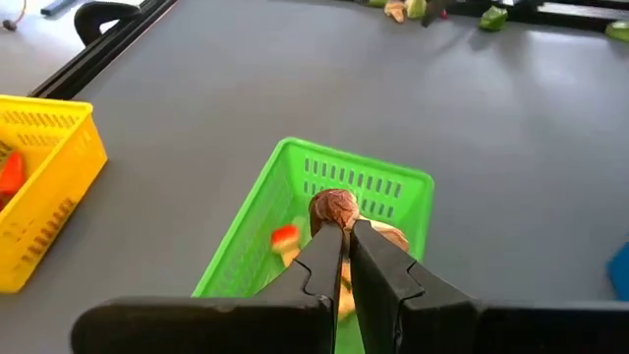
From the viewpoint of this photo, pixel (x=116, y=32) is 40.9 cm away.
Looking at pixel (x=338, y=253) and pixel (x=428, y=41), the one further back is pixel (x=428, y=41).
From the lens, pixel (x=578, y=121) is about 32.7 cm away.
Of pixel (x=100, y=127) and pixel (x=558, y=285), the shallower in depth is pixel (x=558, y=285).
The distance from pixel (x=541, y=225) to pixel (x=428, y=41) is 27.2 cm.
